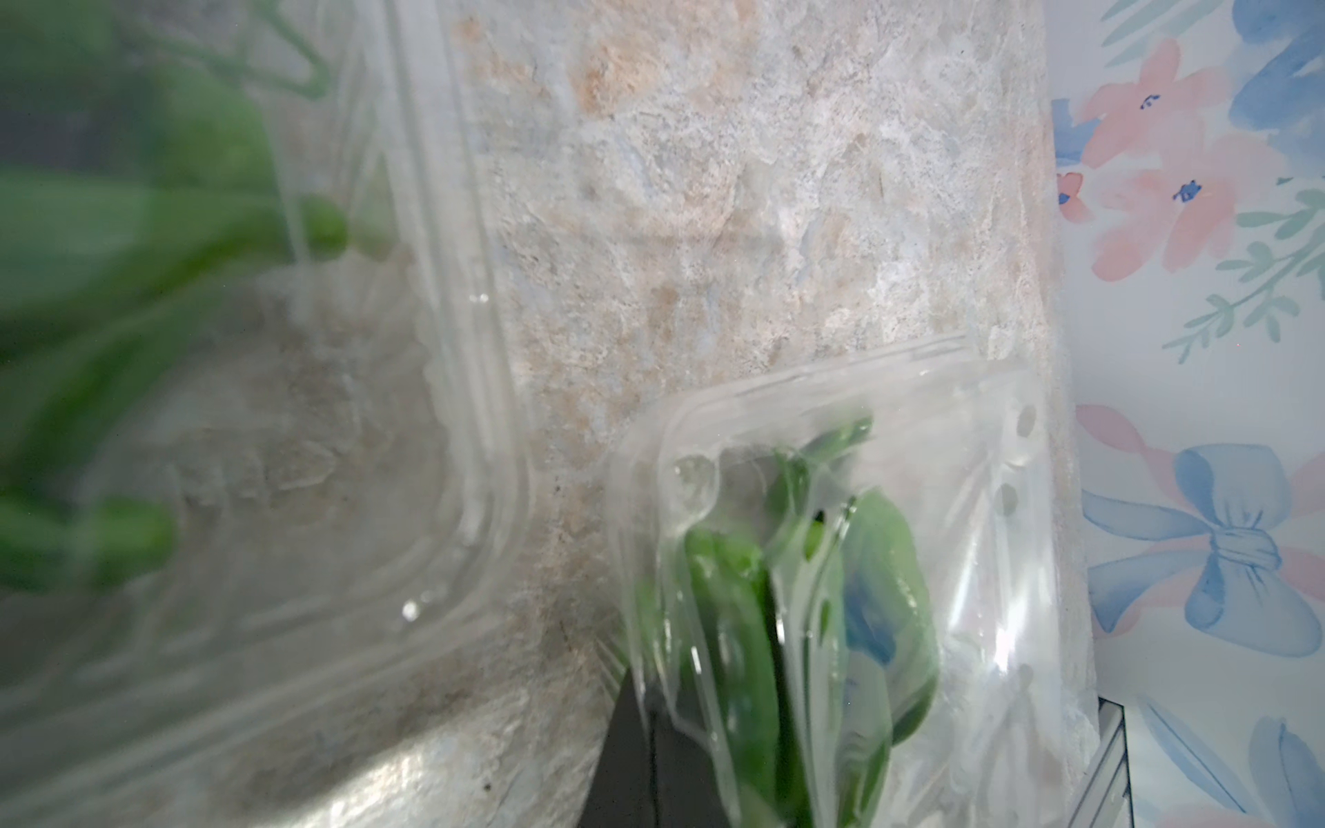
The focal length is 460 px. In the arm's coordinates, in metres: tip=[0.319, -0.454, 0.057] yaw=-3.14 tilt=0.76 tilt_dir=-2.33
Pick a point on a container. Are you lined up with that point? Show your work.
Container: at (319, 438)
Spot straight below the gripper: (580, 629)
Gap right in the picture ≈ -0.058 m
Gap up in the picture ≈ 0.047 m
Picture right, in the arm's axes = (cos(yaw), sin(yaw)) = (cos(-3.14), sin(-3.14)) = (-1.000, -0.002)
Picture up, in the arm's axes = (-sin(yaw), cos(yaw)) = (0.002, -1.000)
Move = gap right × picture right + gap up × picture up = -0.058 × (-1.000, -0.002) + 0.047 × (0.002, -1.000) = (0.058, -0.047) m
New position = tip + move = (0.319, -0.454) + (0.058, -0.047) = (0.377, -0.501) m
Length of the move = √(0.058² + (-0.047)²) = 0.075 m
Lined up (within 0.02 m)? 0.075 ≥ 0.02, so no
